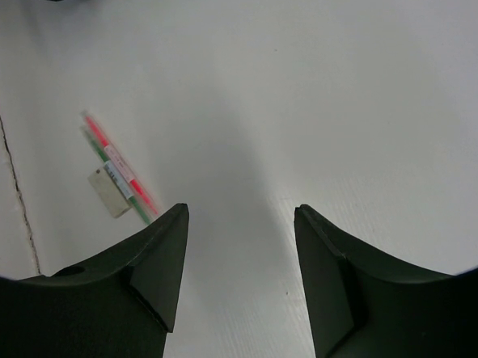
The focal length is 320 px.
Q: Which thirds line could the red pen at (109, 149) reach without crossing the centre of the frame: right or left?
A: left
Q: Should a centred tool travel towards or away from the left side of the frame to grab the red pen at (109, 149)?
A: towards
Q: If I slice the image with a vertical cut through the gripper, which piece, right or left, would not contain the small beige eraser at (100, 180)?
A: right
